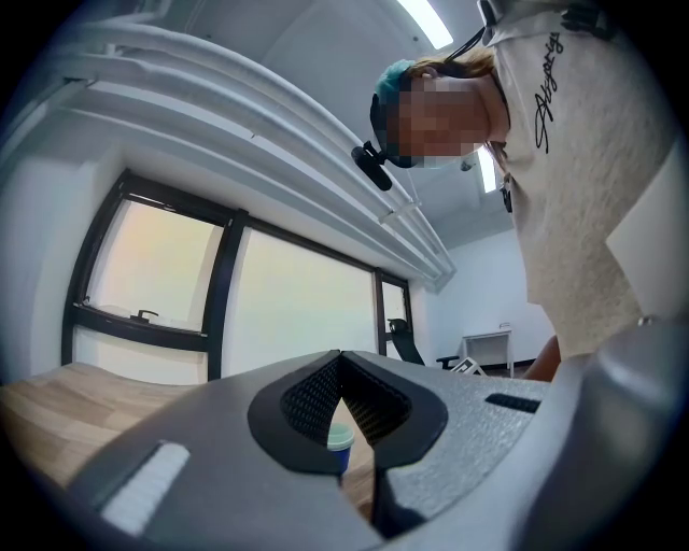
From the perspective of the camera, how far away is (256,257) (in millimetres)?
1136

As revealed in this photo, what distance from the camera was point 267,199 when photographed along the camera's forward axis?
96.1 centimetres

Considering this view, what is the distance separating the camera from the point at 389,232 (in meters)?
1.761

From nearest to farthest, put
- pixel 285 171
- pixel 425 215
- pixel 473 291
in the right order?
1. pixel 285 171
2. pixel 473 291
3. pixel 425 215

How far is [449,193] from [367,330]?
2.877 meters

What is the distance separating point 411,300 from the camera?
2552 millimetres

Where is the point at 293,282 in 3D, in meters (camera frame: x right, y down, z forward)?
(-0.396, 0.098, 1.304)

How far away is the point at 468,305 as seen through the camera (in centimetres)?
253.5

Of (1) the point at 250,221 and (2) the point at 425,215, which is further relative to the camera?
(2) the point at 425,215

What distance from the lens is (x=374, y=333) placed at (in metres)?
1.849

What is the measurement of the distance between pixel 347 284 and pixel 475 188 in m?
3.056

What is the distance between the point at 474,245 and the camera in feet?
8.904

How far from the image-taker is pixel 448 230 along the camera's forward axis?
10.506 ft

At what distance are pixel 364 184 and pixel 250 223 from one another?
91.0 cm

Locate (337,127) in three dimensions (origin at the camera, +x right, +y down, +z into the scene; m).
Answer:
(-0.021, -0.783, 0.717)

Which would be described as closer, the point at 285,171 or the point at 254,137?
the point at 254,137

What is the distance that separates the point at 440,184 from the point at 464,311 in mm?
2360
